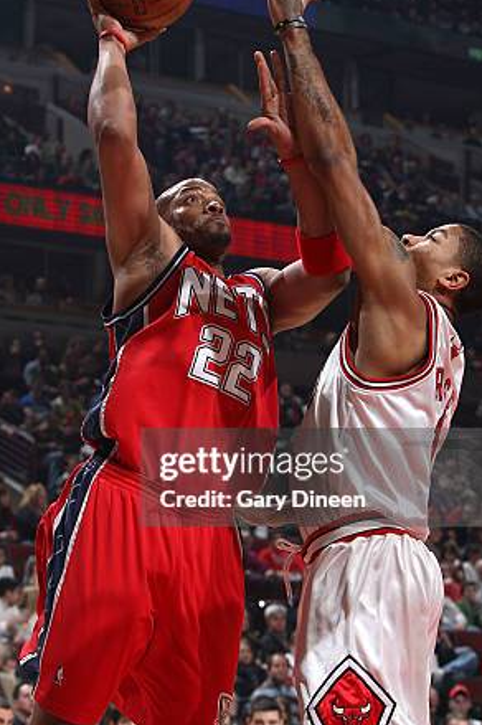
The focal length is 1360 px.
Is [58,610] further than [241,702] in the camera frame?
No

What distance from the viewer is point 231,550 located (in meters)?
4.06

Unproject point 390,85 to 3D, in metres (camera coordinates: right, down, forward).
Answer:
(3.44, -6.39, 31.07)

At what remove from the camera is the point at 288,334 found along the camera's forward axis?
21.9 m

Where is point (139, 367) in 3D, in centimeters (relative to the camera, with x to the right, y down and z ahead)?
(-30, 1, 401)

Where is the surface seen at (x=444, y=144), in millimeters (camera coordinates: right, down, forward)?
(4422, -4725, 29322)

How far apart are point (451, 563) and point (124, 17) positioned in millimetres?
10680

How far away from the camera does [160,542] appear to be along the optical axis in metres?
3.90

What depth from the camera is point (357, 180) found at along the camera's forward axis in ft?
12.2

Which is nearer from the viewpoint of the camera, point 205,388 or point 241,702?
point 205,388

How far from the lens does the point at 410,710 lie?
361 centimetres

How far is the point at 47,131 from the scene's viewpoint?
77.7ft

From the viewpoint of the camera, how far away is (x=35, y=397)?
17520 mm

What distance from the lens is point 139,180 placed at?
3.91m

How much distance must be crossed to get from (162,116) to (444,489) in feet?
36.0

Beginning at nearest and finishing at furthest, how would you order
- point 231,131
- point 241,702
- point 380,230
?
point 380,230 < point 241,702 < point 231,131

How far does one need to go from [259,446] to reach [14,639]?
6.19 m

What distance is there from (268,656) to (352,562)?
7117 millimetres

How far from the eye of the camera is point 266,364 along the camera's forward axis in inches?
168

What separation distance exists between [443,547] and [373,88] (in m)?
17.9

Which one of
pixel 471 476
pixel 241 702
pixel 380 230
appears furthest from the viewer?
pixel 471 476

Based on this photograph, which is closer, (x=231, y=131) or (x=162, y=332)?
(x=162, y=332)

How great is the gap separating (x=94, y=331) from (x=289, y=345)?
122 inches
